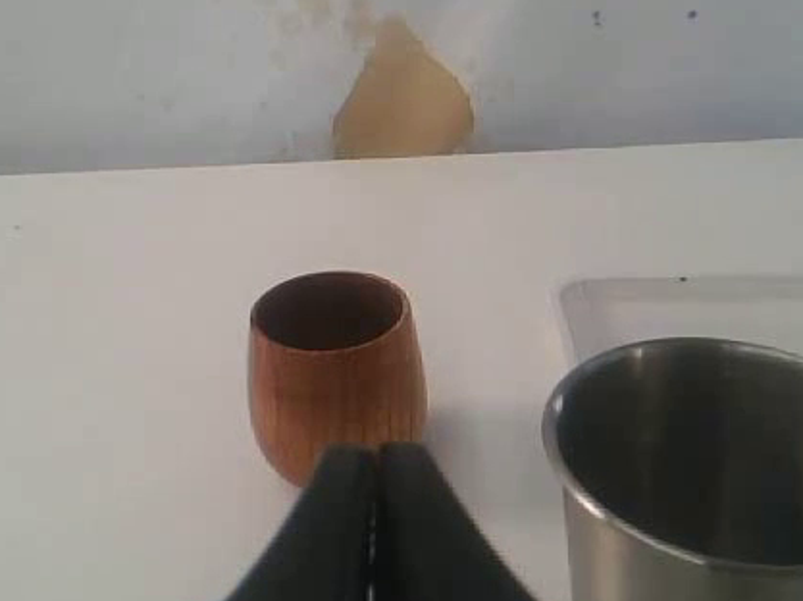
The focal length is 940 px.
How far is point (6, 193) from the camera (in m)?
0.696
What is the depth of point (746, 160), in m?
0.677
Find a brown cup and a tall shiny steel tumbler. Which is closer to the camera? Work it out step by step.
Brown cup: pixel (336, 372), depth ≈ 35.3 cm
Tall shiny steel tumbler: pixel (748, 490), depth ≈ 31.9 cm
Depths: 31.9 < 35.3
Closer to the camera: tall shiny steel tumbler
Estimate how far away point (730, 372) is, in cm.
30.5
